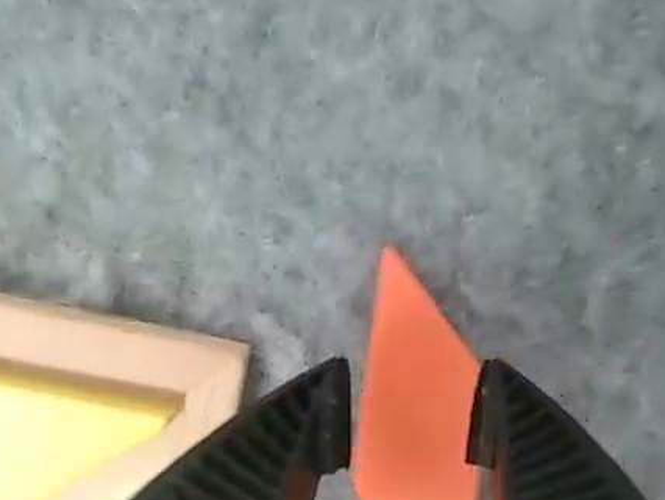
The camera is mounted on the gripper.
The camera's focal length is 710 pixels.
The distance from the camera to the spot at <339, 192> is 14.5 cm.
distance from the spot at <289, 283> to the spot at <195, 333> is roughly 2.1 cm
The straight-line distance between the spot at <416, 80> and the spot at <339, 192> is 2.8 cm.
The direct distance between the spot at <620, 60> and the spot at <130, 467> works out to 12.8 cm.
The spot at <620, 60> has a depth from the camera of 14.4 cm.
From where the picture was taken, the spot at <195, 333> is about 14.2 cm away.
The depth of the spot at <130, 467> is 13.9 cm.
